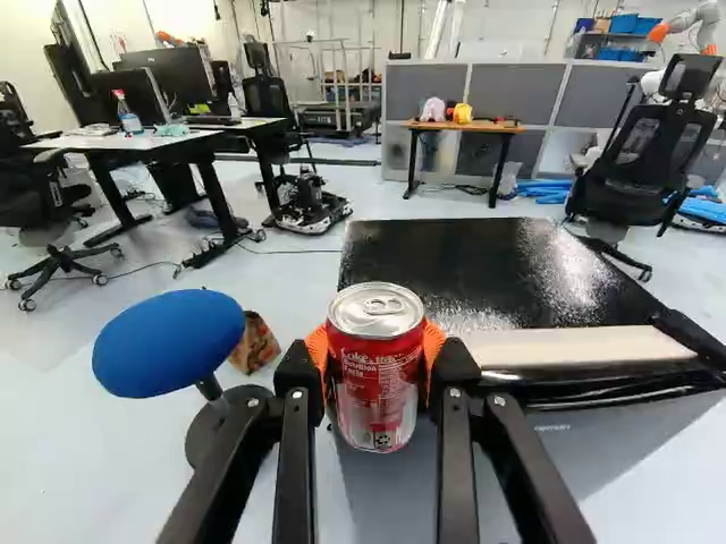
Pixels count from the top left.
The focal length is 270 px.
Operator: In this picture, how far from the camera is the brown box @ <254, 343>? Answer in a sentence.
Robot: From where the picture was taken, the brown box @ <254, 343> is about 113.6 cm away.
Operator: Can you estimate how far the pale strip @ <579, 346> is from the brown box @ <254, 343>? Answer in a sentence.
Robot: The straight-line distance between the brown box @ <254, 343> and the pale strip @ <579, 346> is 112.1 cm.
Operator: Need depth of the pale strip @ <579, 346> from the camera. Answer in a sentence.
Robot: The z-distance from the camera to the pale strip @ <579, 346> is 32.0 cm.
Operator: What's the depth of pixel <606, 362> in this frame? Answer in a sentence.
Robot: In this image, the depth of pixel <606, 362> is roughly 30.4 cm.
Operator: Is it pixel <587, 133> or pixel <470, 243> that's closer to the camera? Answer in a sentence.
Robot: In the depth comparison of pixel <587, 133> and pixel <470, 243>, the closer one is pixel <470, 243>.
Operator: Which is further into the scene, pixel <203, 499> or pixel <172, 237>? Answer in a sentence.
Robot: Measured from the camera, the farther of pixel <203, 499> and pixel <172, 237> is pixel <172, 237>.
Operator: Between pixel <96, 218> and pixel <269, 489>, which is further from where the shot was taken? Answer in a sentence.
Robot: Of pixel <269, 489> and pixel <96, 218>, the more distant from the viewpoint is pixel <96, 218>.
